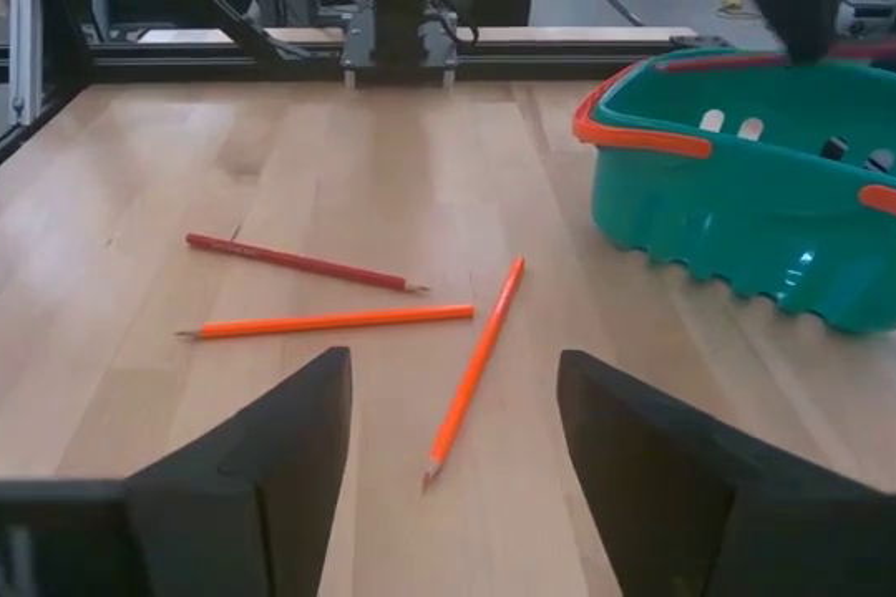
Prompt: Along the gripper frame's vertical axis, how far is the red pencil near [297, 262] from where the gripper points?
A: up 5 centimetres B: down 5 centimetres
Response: B

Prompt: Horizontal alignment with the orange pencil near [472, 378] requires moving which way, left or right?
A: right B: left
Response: A

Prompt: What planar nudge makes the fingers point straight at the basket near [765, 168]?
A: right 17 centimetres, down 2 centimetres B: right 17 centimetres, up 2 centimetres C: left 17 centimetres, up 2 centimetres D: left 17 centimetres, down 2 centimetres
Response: B

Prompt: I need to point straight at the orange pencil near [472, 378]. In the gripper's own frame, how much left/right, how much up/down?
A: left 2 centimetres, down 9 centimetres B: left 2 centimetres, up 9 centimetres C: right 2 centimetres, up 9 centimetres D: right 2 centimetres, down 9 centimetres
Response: D

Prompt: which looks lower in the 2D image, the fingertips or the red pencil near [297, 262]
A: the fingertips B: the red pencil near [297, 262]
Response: A

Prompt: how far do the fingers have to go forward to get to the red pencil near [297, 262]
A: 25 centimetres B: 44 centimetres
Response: A

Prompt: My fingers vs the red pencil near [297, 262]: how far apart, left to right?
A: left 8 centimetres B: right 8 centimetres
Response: A

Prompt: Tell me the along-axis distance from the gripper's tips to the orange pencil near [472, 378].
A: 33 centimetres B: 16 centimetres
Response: B

